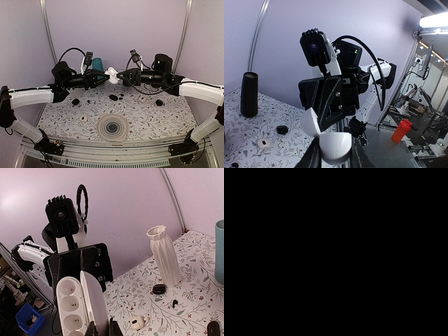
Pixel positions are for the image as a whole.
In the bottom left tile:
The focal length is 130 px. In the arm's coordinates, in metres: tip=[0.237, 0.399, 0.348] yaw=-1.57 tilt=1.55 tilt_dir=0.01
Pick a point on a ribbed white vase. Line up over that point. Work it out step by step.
Ribbed white vase: at (165, 254)
Spot straight below the gripper: (103, 326)
Gap right in the picture ≈ 0.141 m
Gap up in the picture ≈ 0.299 m
Picture right, in the arm's axes = (cos(yaw), sin(yaw)) = (cos(-1.57), sin(-1.57)) = (0.001, -1.000)
Picture up, in the arm's axes = (-sin(yaw), cos(yaw)) = (1.000, 0.001)
Move = gap right × picture right + gap up × picture up = 0.141 × (0.001, -1.000) + 0.299 × (1.000, 0.001) = (0.299, -0.141) m
Target = tip + move = (0.237, 0.399) + (0.299, -0.141) = (0.536, 0.258) m
Length of the move = √(0.299² + (-0.141)²) = 0.331 m
Lined up before moving (within 0.02 m)? 0.331 ≥ 0.02, so no
